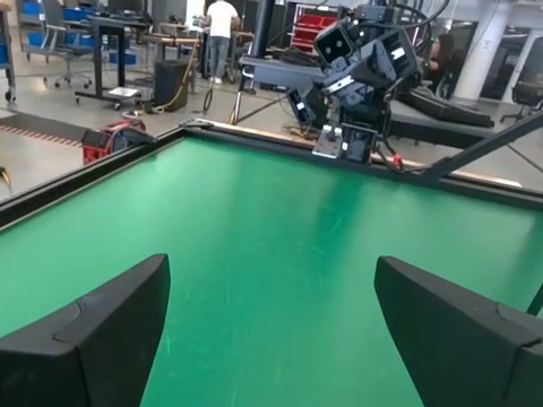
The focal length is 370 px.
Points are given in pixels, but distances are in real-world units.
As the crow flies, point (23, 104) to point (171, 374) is 162.7 in.
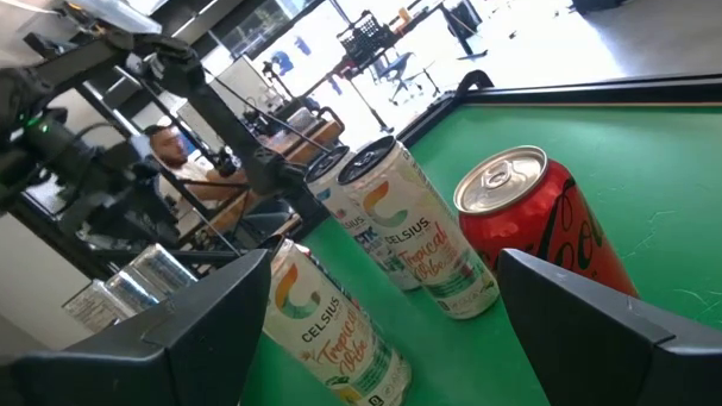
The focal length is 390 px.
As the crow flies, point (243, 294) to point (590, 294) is 2.8 in.
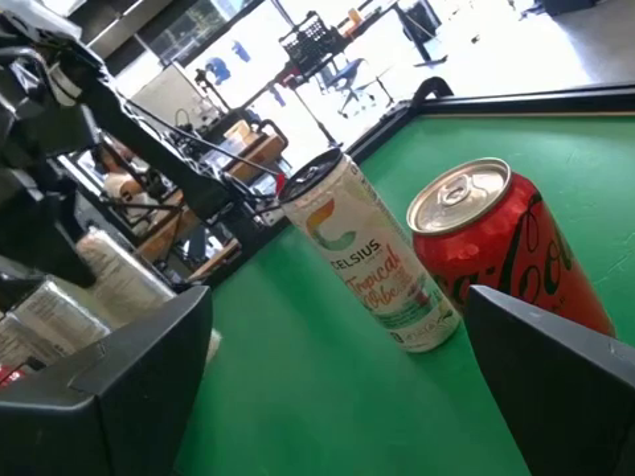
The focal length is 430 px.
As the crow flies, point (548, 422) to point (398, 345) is 11.3 in.
